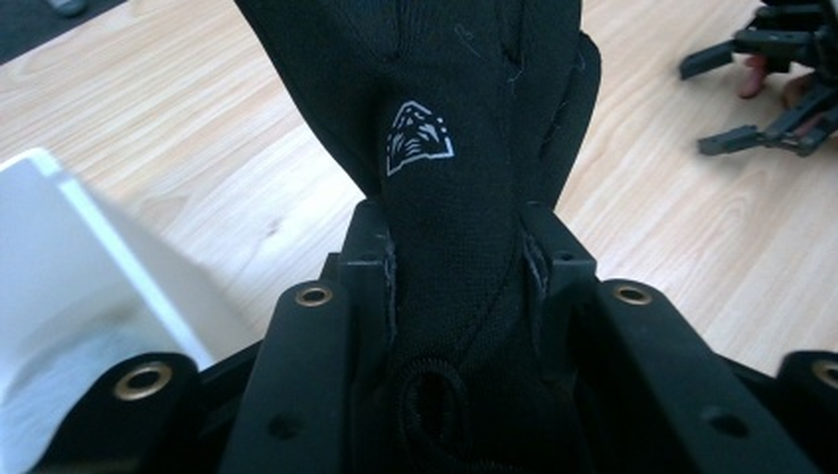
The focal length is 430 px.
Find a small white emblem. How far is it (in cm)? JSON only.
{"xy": [419, 137], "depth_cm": 9.6}
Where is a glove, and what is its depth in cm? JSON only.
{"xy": [449, 119], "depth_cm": 9.7}
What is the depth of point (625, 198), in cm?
34.6
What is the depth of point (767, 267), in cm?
33.8
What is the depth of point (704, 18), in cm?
42.7
